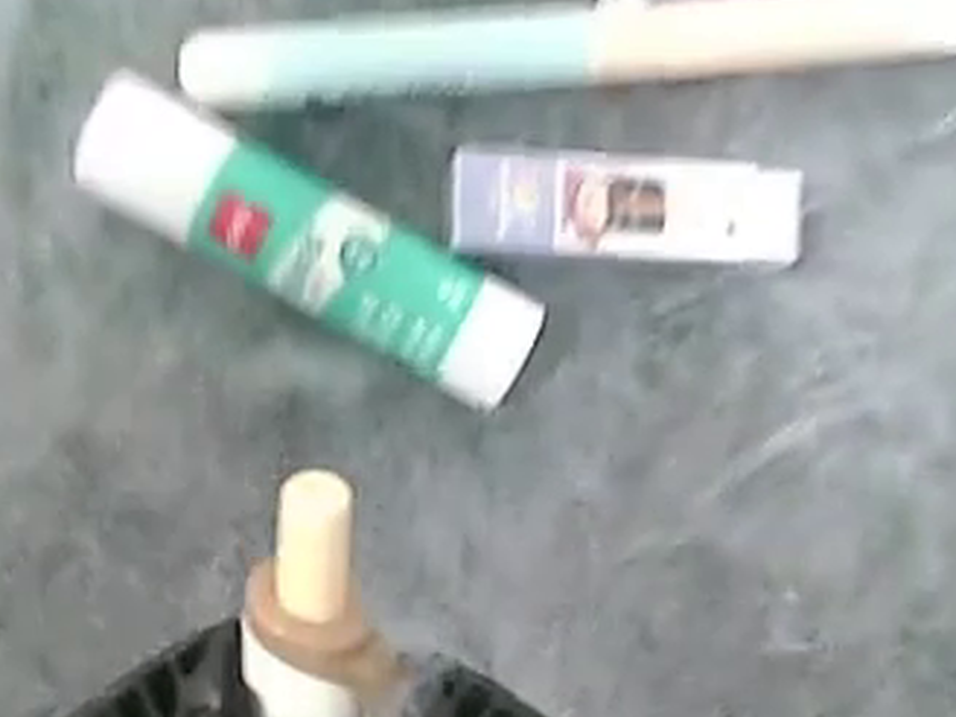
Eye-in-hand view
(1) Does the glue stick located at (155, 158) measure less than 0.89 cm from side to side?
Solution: No
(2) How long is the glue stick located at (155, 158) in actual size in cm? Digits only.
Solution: 8.3
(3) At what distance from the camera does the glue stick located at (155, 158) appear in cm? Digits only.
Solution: 21.8
